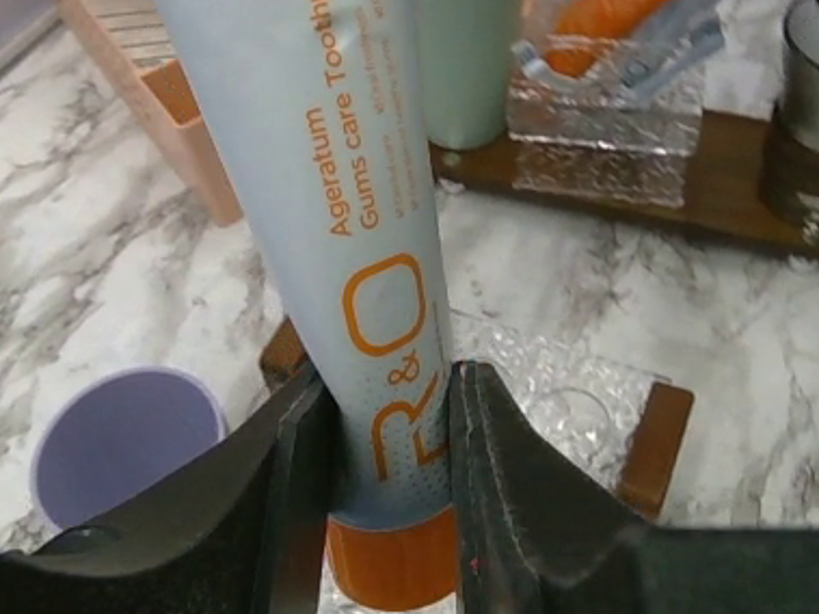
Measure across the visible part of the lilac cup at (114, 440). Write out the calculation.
Physical size: about 7.5 cm
Opposite edges: (31, 490), (203, 387)
Size in the image = sqrt((203 - 31)^2 + (490 - 387)^2) = 200 px
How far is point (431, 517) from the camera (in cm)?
14.5
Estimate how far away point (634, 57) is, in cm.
45.7
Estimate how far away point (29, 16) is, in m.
0.724
